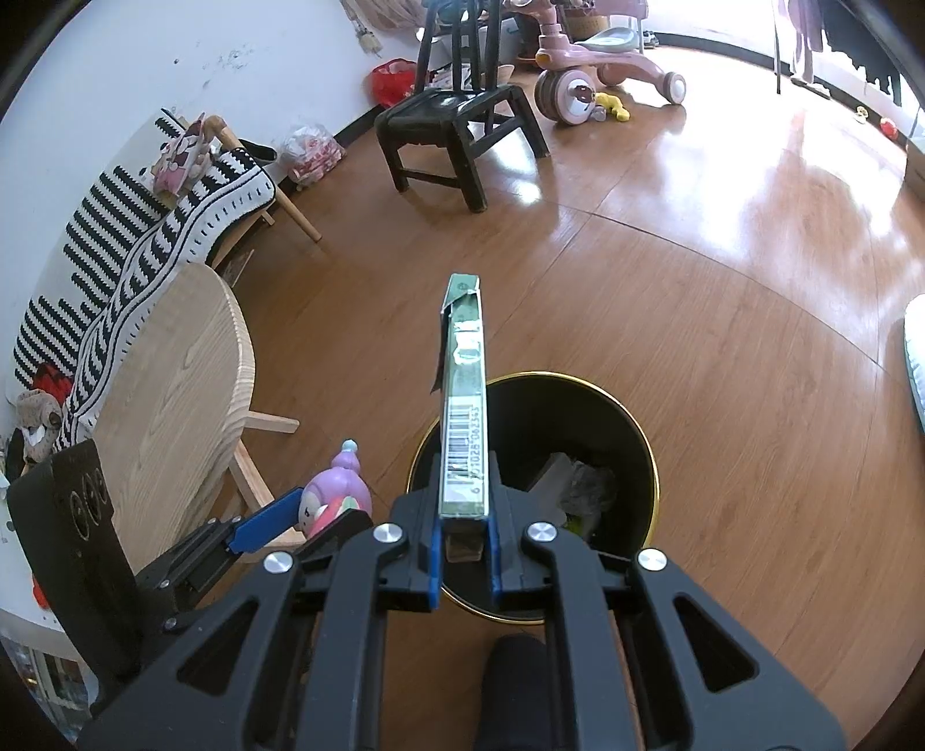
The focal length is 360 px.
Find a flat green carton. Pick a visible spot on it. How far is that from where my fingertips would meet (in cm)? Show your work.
Where the fingertips would meet: at (466, 476), depth: about 12.9 cm
Flat green carton: at (463, 405), depth: about 10.5 cm
Ahead = object depth - fingertip depth = 10.5 - 12.9 = -2.4 cm
Right of the fingertips: about -0.1 cm
Down from the fingertips: about -2.9 cm
Straight-line distance = sqrt(ahead^2 + right^2 + down^2) = sqrt((-2.4)^2 + (-0.1)^2 + (-2.9)^2) = 3.8 cm
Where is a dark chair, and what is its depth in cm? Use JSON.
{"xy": [457, 127], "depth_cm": 70.7}
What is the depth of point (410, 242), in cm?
94.7
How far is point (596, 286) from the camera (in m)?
0.676
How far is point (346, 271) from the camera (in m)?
1.001
